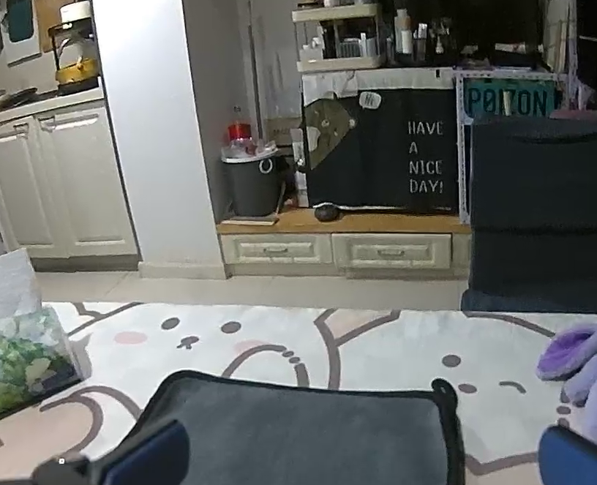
Prompt: So is the spot at column 189, row 53 further from the camera than 2.7 feet, would you say?
Response: yes

Prompt: How far apart, point to point, are the spot at column 486, row 121 and the spot at column 170, row 37?
Response: 4.7 feet

Prompt: How far back is the dark chair at column 549, row 215 relative to the spot at column 47, row 380, as seen by the camera? Answer "n/a" if you can't see it.
Response: 1.8 feet

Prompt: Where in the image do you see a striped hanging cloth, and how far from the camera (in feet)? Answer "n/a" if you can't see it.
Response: n/a

